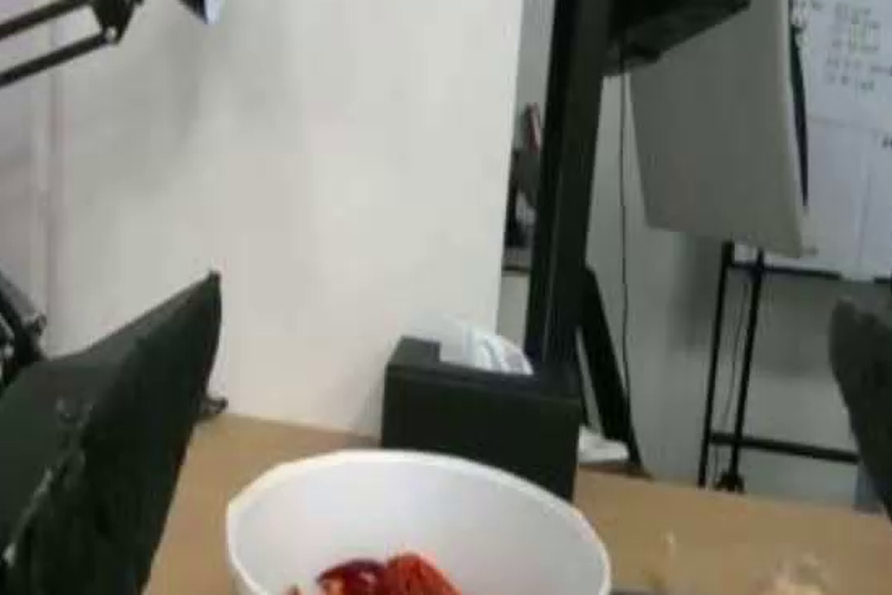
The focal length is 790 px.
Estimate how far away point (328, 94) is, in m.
0.887
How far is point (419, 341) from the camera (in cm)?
88.9
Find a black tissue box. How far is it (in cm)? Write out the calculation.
Location: (492, 417)
Opposite edges: (385, 392), (577, 439)
Span in the image = √((577 − 385)² + (439 − 392)²) = 198 px
Real span ≈ 19.4 cm
Distance from the camera = focal length × real span ÷ span in the image = 790 × 19.4 ÷ 198 = 77.4 cm
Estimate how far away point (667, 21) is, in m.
0.913
